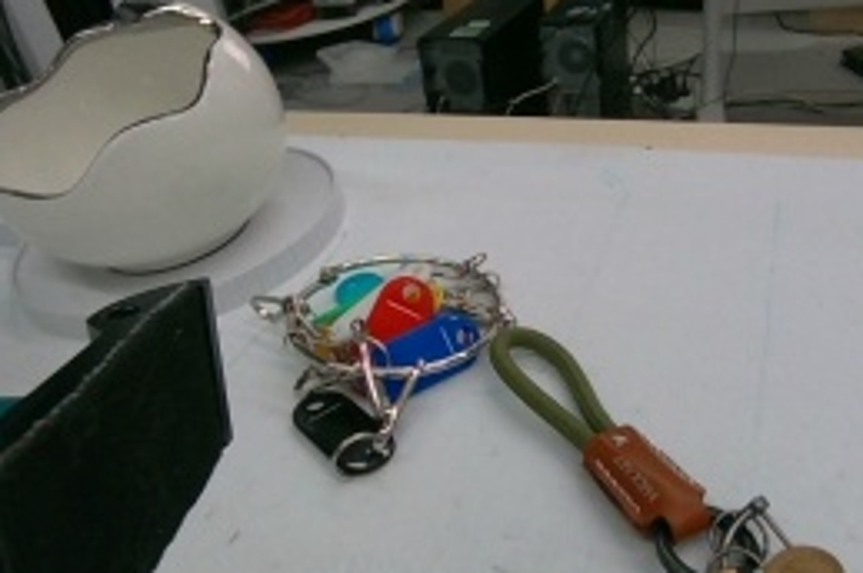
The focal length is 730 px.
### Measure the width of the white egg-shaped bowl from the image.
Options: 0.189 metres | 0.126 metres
0.126 metres

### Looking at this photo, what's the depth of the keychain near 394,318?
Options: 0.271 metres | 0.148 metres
0.271 metres

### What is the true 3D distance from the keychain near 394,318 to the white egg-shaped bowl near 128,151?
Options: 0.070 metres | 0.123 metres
0.123 metres

